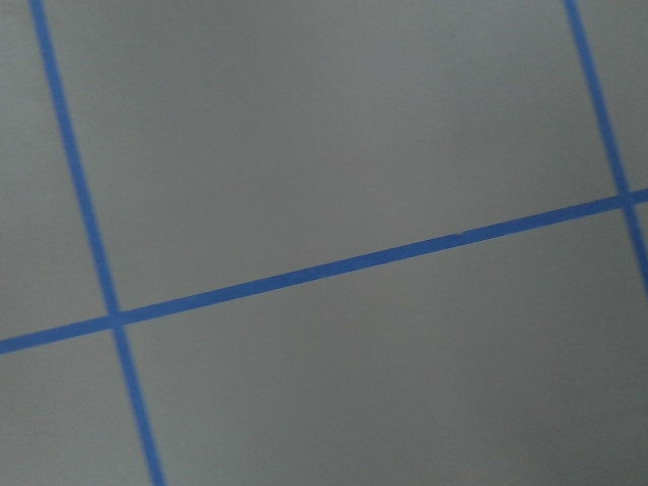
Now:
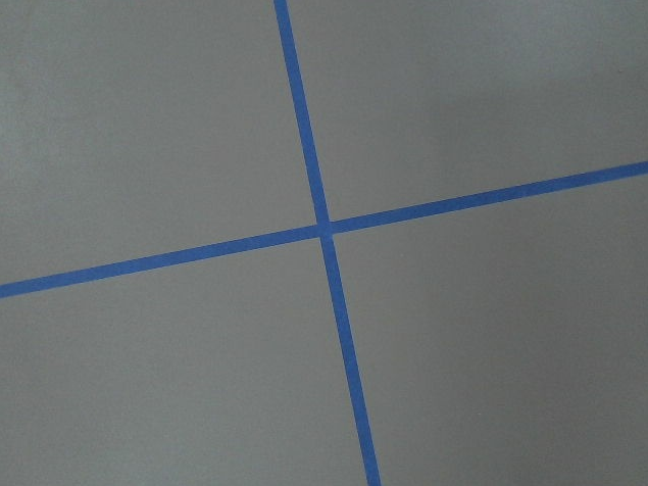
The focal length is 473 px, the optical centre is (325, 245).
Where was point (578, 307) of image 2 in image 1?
[393, 388]
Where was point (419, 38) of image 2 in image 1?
[222, 110]
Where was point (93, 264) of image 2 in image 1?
out of view
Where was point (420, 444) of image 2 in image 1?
out of view
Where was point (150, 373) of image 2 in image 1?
out of view
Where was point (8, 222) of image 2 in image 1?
out of view
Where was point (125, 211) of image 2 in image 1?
out of view
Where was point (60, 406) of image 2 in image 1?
out of view
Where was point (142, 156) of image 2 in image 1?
out of view
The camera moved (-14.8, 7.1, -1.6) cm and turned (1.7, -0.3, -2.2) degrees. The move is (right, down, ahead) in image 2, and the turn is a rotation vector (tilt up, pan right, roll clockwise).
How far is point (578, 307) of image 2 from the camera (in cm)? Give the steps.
In image 1: (393, 388)
Lens distortion: small
With the camera's turn undone = (393, 388) rotated by (-1.7, 0.3, 2.2) degrees = (390, 406)
Parallax in x = 390 - 578 = -188 px
Pixels from centre = 390 - 325 = 65 px
Depth = (focal length × move right - pixels from centre × move ahead) / parallax = (473 × (-14.8) - 65 × (-1.6)) / (-188) = (-7000.4 - (-104)) / (-188) = -6896.4 / (-188) = 36.7 cm
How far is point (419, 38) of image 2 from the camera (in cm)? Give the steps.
In image 1: (222, 110)
Lens distortion: small
With the camera's turn undone = (222, 110) rotated by (-1.7, 0.3, 2.2) degrees = (230, 121)
Parallax in x = 230 - 419 = -189 px
Pixels from centre = 230 - 325 = -95 px
Depth = (focal length × move right - pixels from centre × move ahead) / parallax = (473 × (-14.8) - (-95) × (-1.6)) / (-189) = (-7000.4 - 152) / (-189) = -7152.4 / (-189) = 37.8 cm
